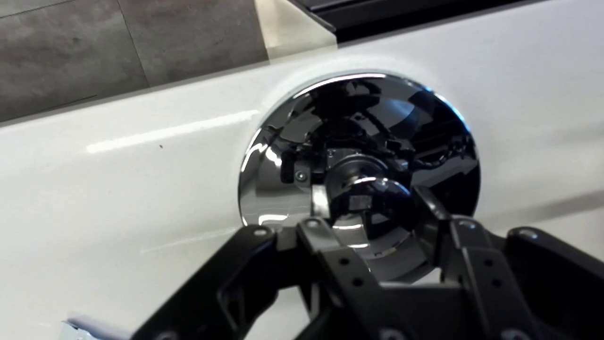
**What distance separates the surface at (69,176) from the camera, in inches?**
7.7 in

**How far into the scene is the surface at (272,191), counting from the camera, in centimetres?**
18.5 cm

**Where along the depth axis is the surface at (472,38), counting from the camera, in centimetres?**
17.4 cm

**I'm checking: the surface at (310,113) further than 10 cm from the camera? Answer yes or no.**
yes

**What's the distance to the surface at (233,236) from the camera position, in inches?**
4.6 in

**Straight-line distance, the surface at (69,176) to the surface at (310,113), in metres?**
0.141 m

